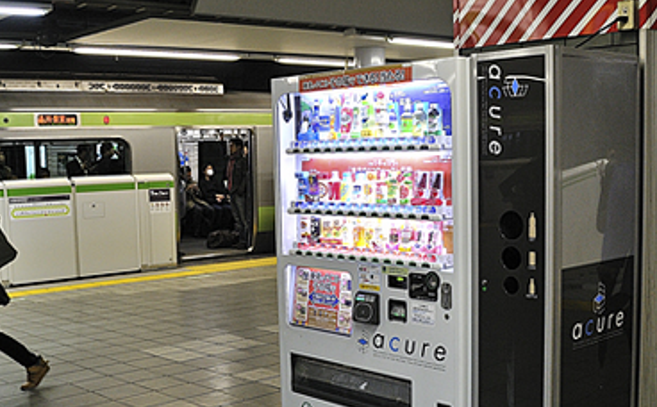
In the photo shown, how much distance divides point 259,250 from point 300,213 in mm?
9780

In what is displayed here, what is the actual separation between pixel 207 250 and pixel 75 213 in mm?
3648

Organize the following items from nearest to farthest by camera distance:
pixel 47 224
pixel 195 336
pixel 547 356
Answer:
pixel 547 356 → pixel 195 336 → pixel 47 224

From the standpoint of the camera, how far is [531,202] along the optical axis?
377cm

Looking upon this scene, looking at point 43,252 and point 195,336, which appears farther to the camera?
point 43,252

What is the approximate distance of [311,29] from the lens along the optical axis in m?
10.2

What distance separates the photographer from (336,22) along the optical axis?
9721 millimetres

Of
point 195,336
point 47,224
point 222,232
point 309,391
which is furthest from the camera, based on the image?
point 222,232

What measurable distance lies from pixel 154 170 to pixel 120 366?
6.16 meters

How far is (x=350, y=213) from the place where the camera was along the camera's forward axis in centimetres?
446

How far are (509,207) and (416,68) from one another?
32.4 inches

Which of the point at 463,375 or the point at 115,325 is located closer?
the point at 463,375

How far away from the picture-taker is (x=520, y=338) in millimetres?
3854

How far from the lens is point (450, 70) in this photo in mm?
3893

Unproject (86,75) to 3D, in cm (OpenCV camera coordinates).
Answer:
(-350, -184, 1201)

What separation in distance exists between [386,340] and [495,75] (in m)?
1.47

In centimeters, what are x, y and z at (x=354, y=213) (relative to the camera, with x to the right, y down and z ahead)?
(14, 5, 445)

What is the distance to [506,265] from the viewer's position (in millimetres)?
3886

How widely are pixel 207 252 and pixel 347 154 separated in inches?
419

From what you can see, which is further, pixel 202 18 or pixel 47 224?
pixel 47 224

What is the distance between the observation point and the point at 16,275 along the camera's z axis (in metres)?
11.3

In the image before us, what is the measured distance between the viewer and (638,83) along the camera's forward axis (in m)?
4.15

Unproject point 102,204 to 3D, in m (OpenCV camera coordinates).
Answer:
(-3.29, 0.01, 12.03)
